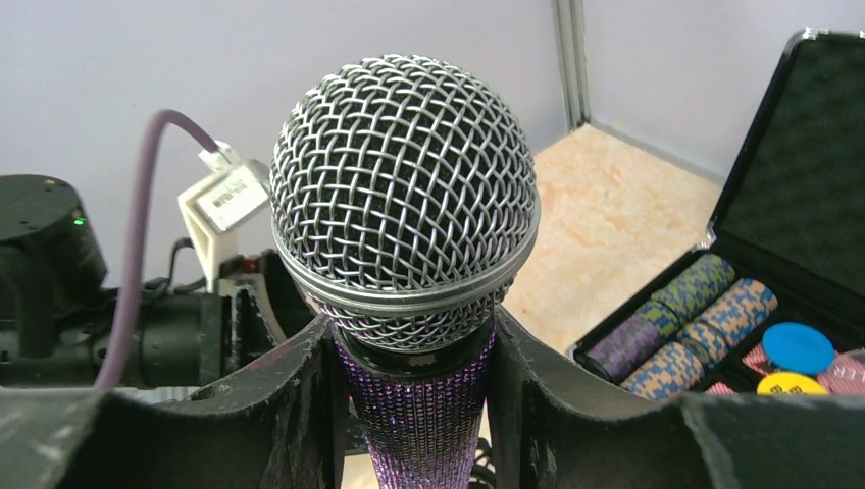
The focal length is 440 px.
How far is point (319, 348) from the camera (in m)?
0.100
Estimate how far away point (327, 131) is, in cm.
7.4
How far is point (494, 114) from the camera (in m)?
0.078
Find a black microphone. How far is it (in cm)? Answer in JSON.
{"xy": [406, 203], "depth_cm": 7.1}
